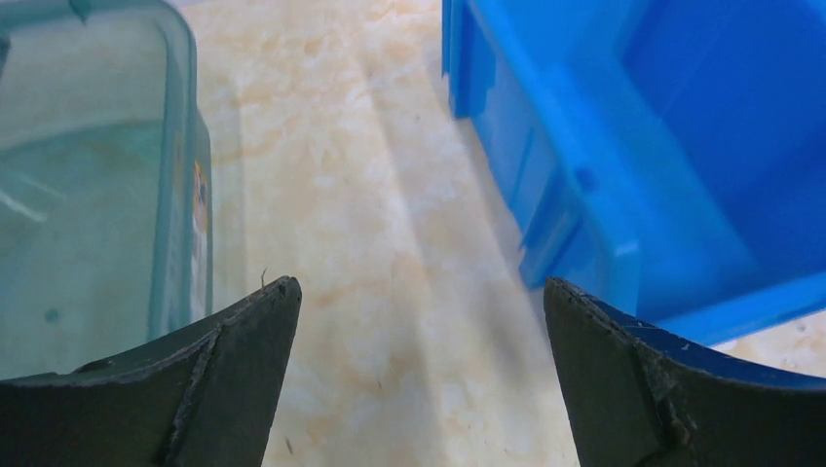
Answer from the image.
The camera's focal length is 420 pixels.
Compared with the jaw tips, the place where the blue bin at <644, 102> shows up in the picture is higher.
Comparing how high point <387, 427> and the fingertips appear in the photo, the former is lower.
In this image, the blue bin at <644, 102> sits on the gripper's right.
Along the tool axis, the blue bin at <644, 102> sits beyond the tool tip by 7.3 inches.
